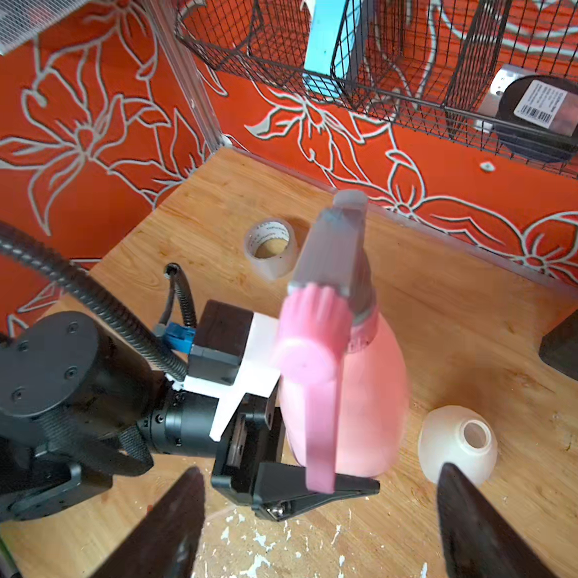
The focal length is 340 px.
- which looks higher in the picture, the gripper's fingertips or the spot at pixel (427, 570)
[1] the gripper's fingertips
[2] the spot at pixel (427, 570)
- 1
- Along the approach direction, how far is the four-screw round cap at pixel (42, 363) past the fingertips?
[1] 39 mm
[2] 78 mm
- 2
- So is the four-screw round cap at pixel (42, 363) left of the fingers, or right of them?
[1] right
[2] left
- 2
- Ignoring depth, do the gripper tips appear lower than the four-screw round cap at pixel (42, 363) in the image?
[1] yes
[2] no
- 1
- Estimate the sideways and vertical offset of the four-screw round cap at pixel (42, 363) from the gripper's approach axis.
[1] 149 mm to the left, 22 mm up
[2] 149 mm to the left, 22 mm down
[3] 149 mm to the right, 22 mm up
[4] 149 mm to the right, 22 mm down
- 2
